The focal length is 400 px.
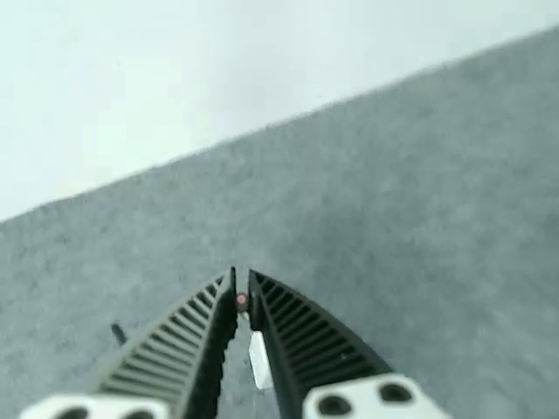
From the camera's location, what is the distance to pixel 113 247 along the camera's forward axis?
1.119ft

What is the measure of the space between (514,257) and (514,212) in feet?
0.115

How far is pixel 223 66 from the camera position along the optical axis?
0.393 m

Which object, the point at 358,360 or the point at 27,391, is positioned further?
the point at 27,391

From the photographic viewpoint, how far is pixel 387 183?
0.309 metres

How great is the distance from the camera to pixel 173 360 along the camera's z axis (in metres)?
0.086

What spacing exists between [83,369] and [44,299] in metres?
0.070

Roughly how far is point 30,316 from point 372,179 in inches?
11.52

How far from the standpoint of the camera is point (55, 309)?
31.9 cm

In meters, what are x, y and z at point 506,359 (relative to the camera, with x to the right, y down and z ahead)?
(0.154, 0.100, 0.262)

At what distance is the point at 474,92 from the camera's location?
1.334 feet

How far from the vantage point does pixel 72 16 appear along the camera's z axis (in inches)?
13.38

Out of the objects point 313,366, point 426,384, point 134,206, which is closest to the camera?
point 313,366

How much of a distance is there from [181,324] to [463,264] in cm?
24.2

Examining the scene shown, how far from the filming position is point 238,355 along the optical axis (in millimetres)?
264

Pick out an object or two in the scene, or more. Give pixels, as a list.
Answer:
- white two-prong plug [258,360]

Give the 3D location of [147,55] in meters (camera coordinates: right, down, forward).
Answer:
(-0.114, -0.139, 0.366)

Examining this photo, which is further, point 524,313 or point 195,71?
point 195,71
